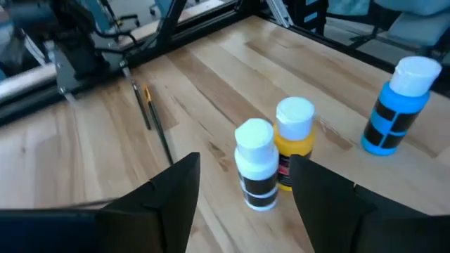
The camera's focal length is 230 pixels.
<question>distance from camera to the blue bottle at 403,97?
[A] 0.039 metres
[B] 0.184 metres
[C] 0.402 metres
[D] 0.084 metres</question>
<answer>B</answer>
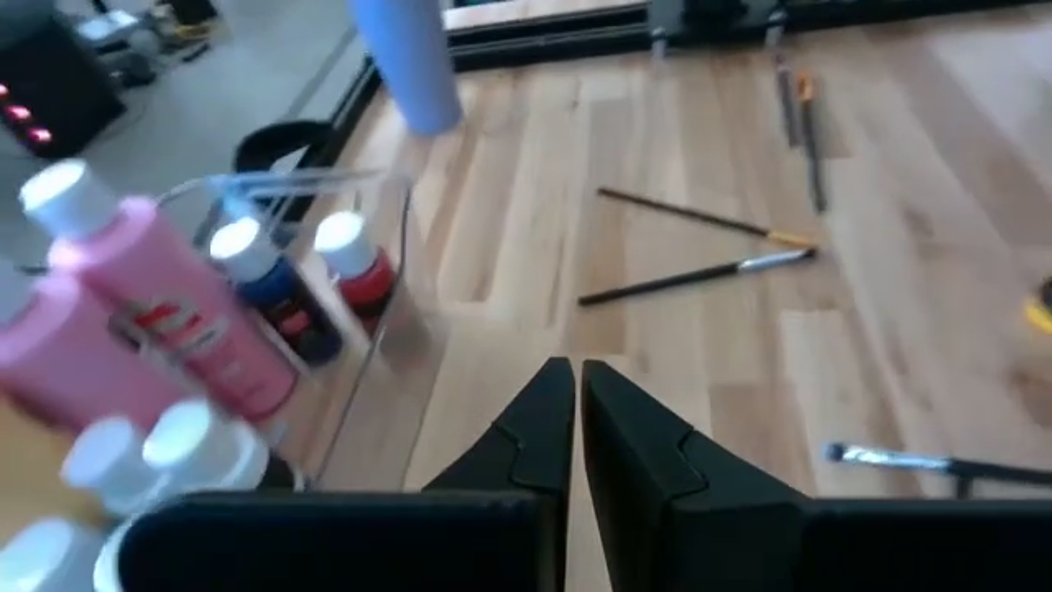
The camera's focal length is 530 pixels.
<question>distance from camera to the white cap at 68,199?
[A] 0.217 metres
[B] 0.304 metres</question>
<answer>A</answer>
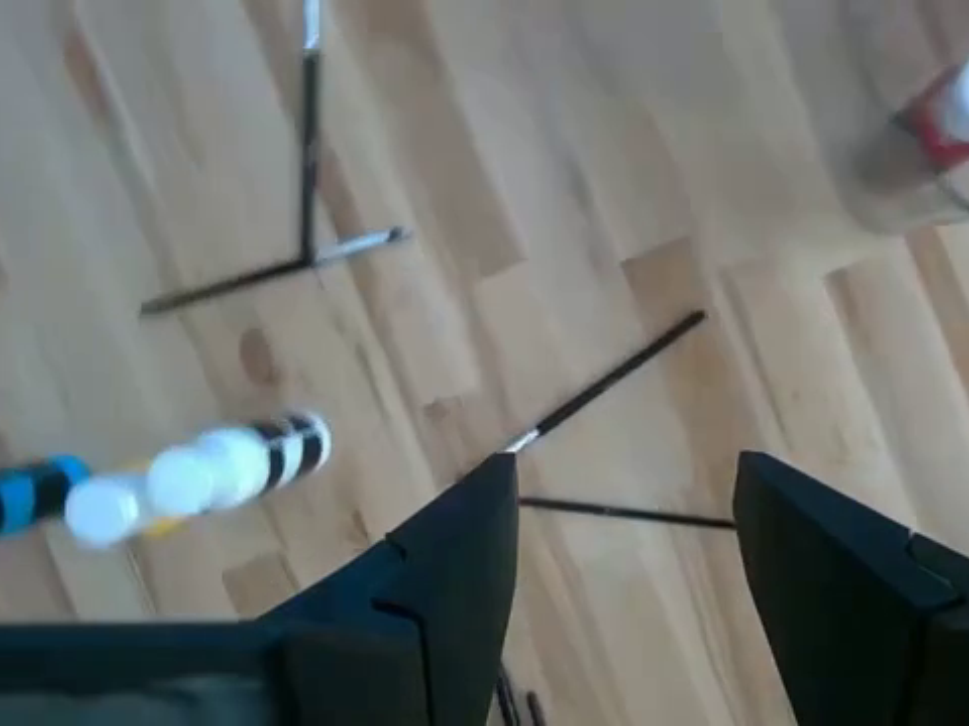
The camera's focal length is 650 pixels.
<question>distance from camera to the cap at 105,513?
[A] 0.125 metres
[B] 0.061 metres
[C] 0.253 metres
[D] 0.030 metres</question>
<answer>C</answer>
